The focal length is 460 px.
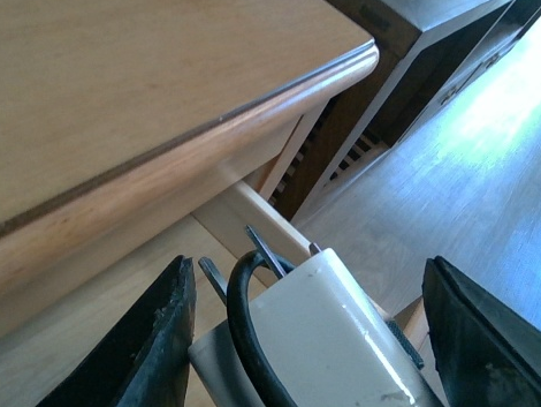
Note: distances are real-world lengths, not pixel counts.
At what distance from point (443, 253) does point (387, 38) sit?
2.317 ft

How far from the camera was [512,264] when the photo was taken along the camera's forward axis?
1.10 metres

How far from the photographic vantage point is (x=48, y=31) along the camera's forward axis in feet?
0.67

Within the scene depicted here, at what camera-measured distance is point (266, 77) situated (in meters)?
0.23

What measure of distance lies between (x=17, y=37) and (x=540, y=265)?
1.23 meters

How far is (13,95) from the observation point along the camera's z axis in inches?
6.79

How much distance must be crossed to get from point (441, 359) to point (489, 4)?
0.64 m

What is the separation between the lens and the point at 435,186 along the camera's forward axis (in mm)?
1186

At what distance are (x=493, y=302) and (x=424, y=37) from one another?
1.348ft

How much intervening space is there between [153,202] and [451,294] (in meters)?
0.12

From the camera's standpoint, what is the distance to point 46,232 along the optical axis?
0.14 metres

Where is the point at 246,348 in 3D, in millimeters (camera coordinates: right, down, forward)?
(-4, 25, 81)

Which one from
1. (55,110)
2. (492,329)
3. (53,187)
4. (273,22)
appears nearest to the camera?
(492,329)

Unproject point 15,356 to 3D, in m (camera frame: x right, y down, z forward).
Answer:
(-0.172, 0.103, 0.309)

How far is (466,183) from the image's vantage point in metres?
1.25

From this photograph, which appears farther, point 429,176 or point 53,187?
point 429,176

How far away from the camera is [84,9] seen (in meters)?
0.22

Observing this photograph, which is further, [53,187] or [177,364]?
[53,187]

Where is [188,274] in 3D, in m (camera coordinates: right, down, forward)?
(-0.016, 0.014, 0.090)

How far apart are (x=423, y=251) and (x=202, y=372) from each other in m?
0.99

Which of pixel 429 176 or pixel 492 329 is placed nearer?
pixel 492 329

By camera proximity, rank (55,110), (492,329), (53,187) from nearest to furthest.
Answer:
(492,329) → (53,187) → (55,110)

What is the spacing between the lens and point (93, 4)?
227 mm
